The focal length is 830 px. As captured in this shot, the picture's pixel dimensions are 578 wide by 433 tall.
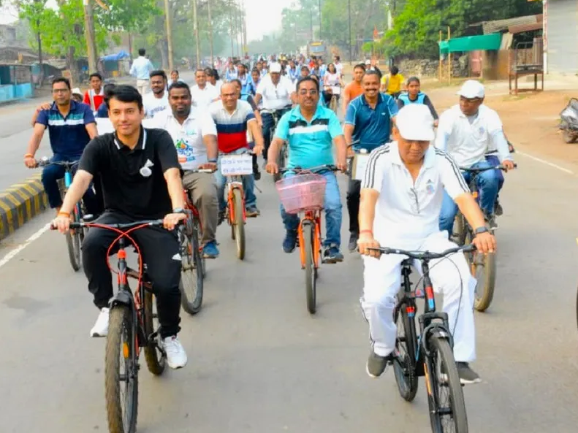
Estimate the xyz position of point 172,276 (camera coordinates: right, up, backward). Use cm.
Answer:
(-66, -34, -471)

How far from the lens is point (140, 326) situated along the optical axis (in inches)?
181

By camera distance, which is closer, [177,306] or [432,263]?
[432,263]

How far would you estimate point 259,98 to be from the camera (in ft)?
50.1

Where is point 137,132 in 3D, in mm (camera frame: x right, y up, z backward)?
(-886, 492, -4896)

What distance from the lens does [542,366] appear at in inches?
206

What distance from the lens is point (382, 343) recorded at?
4.44 metres

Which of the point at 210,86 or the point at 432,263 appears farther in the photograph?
the point at 210,86

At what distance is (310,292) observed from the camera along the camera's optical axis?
21.2 ft

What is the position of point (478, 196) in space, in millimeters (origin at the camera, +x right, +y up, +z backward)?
(1648, 178, -7222)

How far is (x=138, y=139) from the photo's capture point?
490 centimetres

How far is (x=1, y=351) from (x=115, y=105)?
2221 mm

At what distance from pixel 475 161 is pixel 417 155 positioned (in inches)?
125

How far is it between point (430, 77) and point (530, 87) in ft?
58.9

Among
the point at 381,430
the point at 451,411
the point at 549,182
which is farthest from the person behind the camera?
the point at 549,182

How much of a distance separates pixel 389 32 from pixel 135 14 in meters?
16.2

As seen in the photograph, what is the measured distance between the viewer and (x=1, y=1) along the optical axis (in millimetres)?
52341

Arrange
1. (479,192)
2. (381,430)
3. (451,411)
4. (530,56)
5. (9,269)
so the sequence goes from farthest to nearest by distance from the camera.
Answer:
(530,56) → (9,269) → (479,192) → (381,430) → (451,411)

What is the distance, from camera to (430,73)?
1968 inches

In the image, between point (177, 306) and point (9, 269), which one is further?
point (9, 269)

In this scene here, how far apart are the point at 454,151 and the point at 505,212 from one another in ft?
10.8

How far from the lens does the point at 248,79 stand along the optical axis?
19941 mm

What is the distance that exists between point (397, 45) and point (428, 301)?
1843 inches
